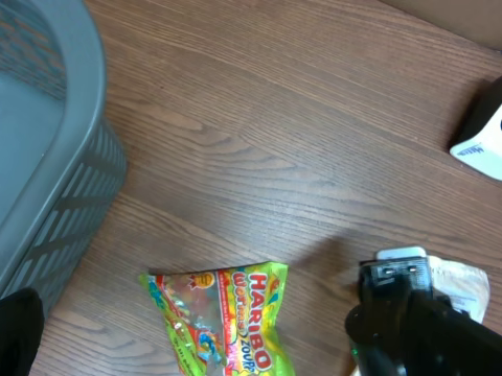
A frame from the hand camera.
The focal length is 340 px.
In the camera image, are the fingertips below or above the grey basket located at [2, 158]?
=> below
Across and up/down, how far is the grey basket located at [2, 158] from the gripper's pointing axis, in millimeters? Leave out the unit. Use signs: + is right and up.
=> [-278, -82]
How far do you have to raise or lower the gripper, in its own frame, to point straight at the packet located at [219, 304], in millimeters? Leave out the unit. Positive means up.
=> -216
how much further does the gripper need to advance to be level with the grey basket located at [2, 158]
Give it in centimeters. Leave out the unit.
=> 33.4
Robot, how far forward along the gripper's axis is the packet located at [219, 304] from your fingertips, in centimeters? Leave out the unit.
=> 22.0
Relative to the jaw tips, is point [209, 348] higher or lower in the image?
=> lower
